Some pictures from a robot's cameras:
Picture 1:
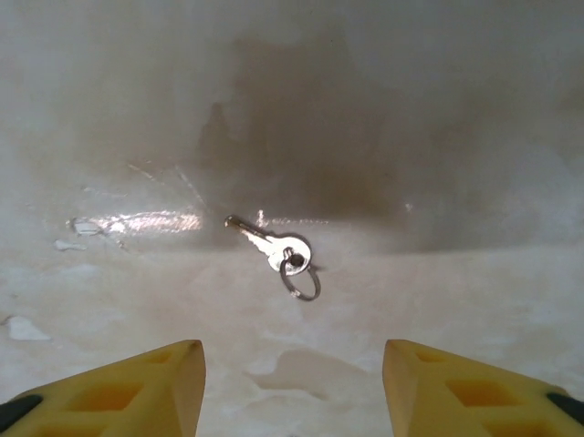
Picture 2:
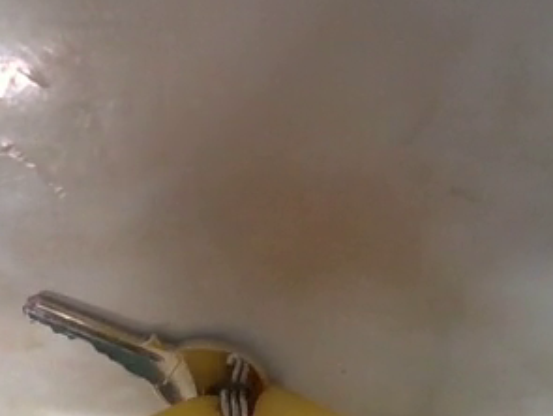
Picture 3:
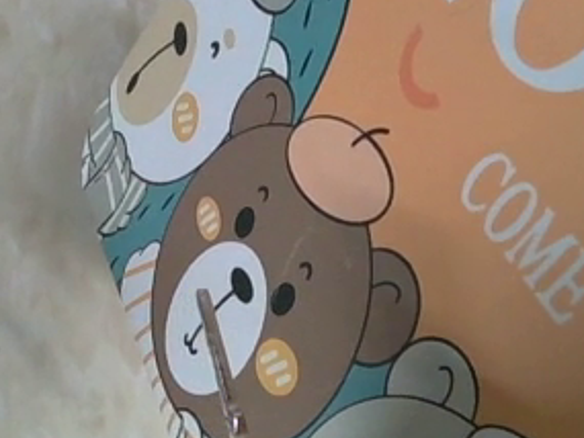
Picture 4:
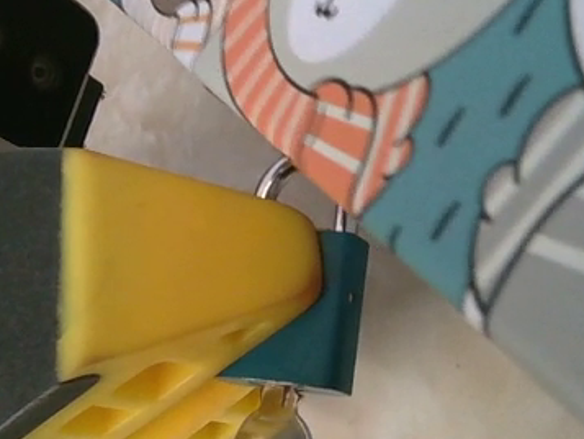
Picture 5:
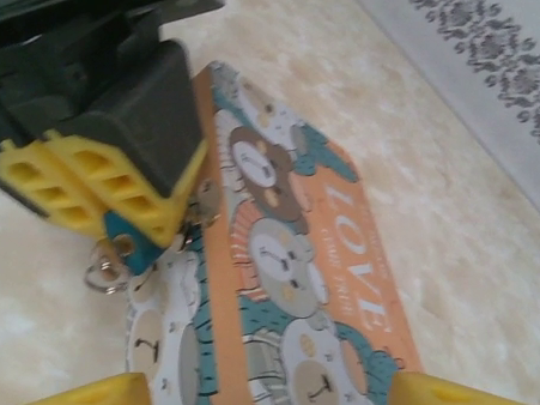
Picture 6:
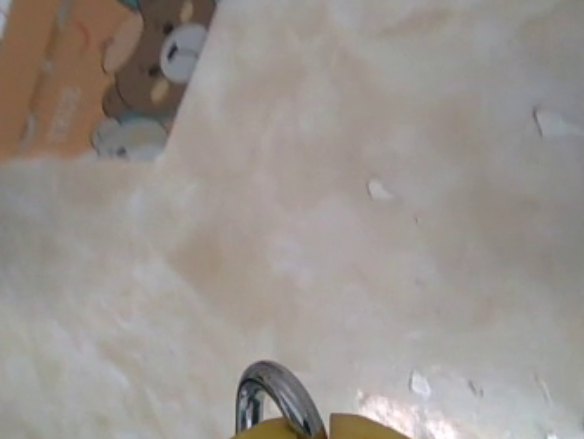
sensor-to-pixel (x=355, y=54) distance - 20 centimetres
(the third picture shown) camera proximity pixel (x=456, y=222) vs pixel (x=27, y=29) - Pixel (x=456, y=222)
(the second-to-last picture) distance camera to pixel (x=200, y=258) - 18 centimetres
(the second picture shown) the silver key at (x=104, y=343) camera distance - 9 centimetres
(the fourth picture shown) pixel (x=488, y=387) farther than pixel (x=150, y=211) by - 5 centimetres
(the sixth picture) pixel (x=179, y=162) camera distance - 25 centimetres
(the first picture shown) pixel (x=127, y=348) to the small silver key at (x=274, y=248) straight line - 7 centimetres
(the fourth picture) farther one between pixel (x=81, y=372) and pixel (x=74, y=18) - Pixel (x=74, y=18)
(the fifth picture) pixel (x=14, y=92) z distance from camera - 12 centimetres
